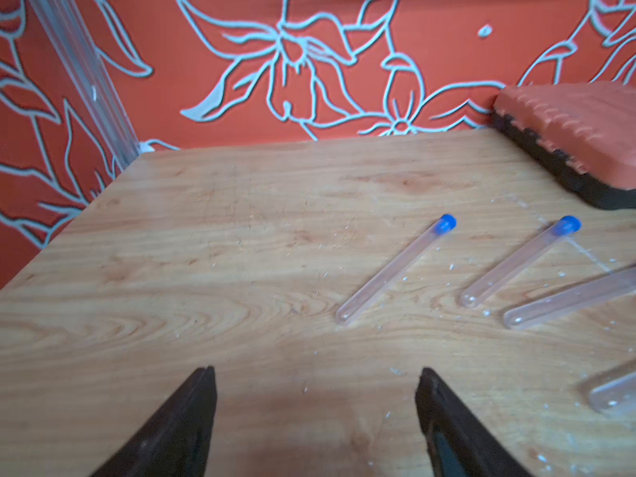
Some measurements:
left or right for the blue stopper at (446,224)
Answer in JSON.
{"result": "right"}
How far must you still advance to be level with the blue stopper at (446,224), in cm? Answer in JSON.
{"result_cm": 17.9}
